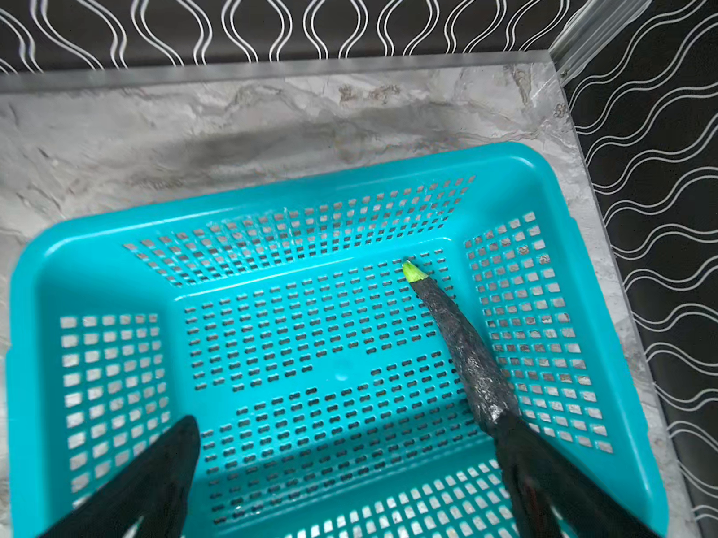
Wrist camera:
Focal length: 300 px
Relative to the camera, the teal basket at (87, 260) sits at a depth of 18.2 centimetres.
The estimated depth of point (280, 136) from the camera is 30.9 centimetres.
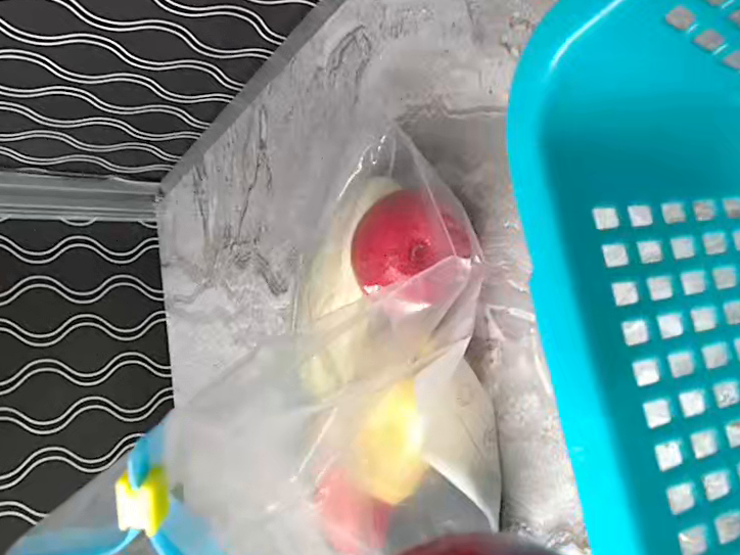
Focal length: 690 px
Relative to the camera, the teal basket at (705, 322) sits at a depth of 19.2 centimetres.
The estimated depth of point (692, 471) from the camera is 17.4 centimetres.
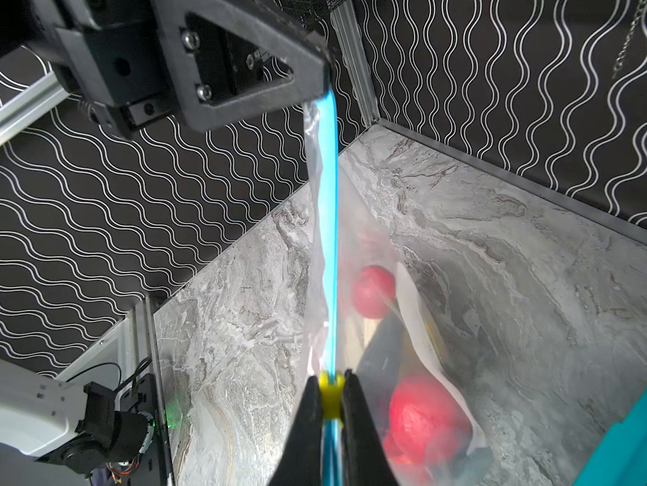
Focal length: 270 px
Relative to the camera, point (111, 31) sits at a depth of 11.1 centimetres.
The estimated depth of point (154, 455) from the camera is 45.0 centimetres.
